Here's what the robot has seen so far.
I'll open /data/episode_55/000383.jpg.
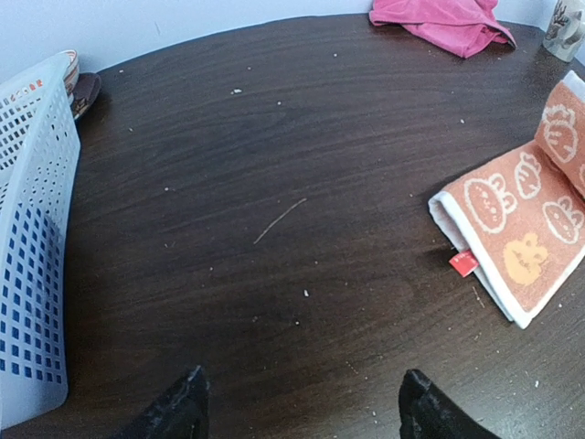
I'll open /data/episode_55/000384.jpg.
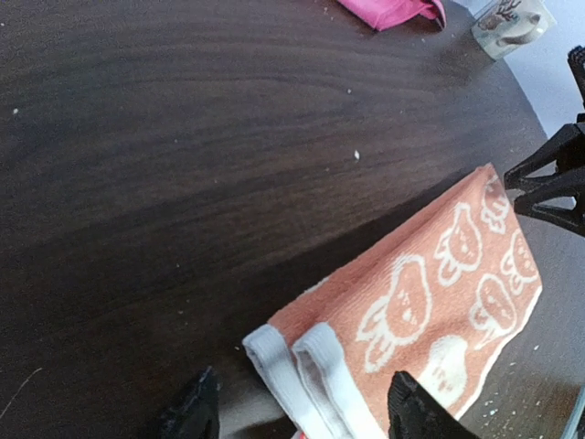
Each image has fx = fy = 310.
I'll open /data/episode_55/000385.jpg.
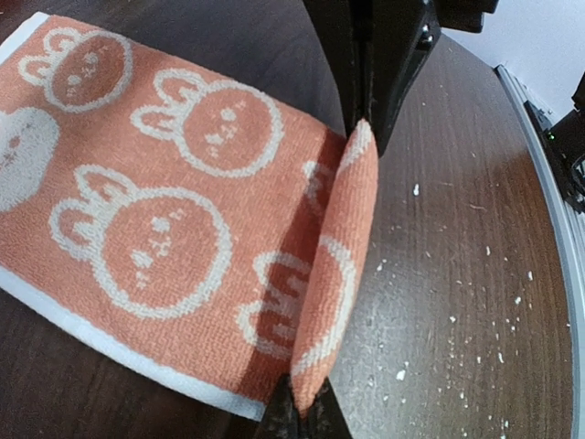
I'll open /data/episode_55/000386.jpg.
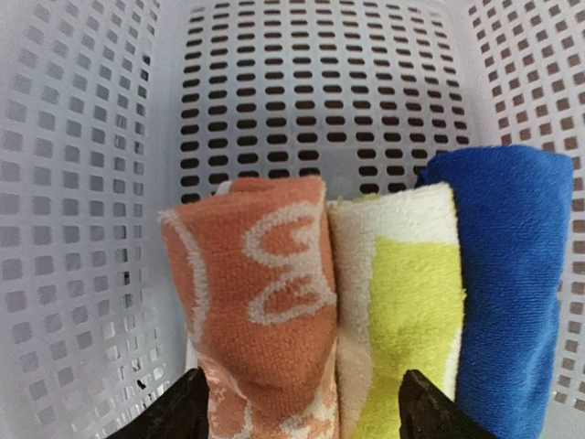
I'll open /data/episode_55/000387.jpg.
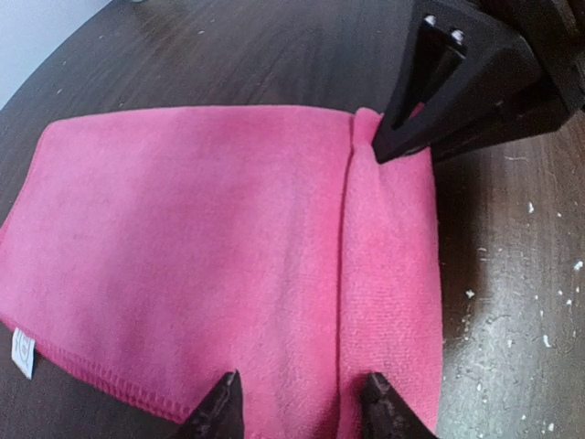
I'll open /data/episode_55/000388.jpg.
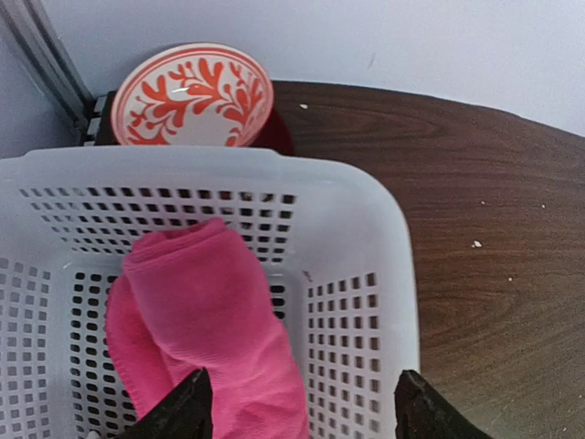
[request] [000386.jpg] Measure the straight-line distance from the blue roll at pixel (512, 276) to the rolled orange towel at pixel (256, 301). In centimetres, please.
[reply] Just about 9.7cm.
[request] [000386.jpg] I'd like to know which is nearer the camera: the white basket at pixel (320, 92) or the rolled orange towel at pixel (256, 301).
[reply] Going with the rolled orange towel.
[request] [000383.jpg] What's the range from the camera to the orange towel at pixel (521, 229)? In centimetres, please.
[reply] It's about 22.0cm away.
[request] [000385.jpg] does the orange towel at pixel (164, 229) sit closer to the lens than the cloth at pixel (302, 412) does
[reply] no
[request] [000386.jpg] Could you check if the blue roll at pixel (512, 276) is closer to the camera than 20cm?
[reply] yes
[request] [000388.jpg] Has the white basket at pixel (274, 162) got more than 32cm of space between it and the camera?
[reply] no
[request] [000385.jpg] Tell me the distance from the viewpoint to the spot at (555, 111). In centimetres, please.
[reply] It's roughly 46.9cm from the lens.
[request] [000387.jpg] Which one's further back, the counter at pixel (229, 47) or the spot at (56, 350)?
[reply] That's the counter at pixel (229, 47).
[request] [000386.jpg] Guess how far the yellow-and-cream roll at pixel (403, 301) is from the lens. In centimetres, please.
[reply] Maybe 10.4cm.
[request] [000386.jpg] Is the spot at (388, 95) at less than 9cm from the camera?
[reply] no
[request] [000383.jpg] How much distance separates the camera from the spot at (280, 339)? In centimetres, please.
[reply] Close to 19.4cm.
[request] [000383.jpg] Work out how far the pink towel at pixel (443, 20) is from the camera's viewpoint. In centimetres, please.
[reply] That's 36.7cm.
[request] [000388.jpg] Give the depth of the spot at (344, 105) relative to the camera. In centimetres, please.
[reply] That's 28.6cm.
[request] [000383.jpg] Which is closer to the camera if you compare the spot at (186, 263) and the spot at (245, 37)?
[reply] The spot at (186, 263) sits closer.
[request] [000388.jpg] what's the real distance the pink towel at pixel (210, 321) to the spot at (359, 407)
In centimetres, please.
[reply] approx 8.6cm
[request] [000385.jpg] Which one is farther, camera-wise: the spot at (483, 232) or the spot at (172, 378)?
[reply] The spot at (483, 232), by depth.
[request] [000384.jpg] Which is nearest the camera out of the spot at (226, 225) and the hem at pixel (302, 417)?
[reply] Going with the hem at pixel (302, 417).
